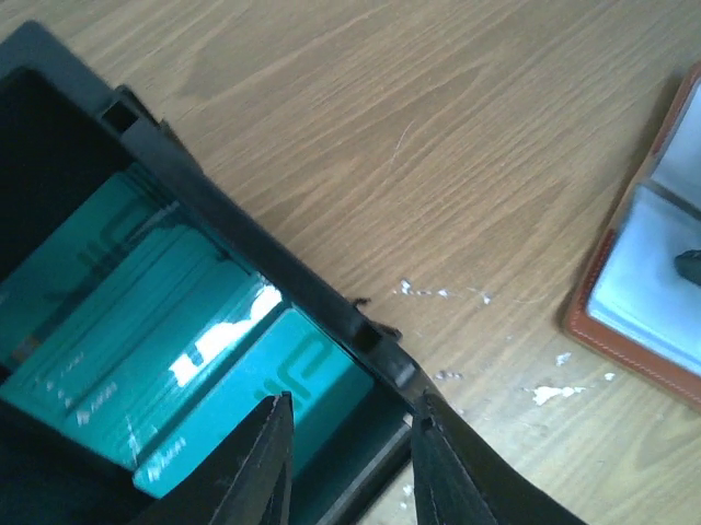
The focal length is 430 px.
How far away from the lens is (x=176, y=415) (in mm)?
165

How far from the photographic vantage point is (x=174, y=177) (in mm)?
118

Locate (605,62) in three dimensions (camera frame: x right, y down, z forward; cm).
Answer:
(13.2, -10.6, 22.0)

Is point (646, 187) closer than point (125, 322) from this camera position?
No

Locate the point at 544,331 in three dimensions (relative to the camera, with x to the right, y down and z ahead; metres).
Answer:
(0.095, 0.032, 0.208)

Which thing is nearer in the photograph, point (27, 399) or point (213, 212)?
point (213, 212)

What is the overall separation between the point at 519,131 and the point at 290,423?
18.4 cm

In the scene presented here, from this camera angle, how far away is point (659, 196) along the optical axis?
0.21 metres

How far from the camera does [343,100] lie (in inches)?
7.94

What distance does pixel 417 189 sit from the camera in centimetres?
20.4

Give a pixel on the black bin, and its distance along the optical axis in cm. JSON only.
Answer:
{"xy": [296, 287], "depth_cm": 12.2}

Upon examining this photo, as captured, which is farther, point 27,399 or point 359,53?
point 359,53

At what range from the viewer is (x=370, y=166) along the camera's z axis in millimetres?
202

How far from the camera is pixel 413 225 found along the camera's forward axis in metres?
0.20

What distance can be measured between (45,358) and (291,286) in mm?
113

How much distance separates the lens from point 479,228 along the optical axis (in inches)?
8.14

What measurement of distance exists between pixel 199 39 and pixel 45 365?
0.15m

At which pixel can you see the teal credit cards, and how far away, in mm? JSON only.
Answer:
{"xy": [142, 328], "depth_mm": 168}

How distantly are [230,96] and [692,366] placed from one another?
0.26 m
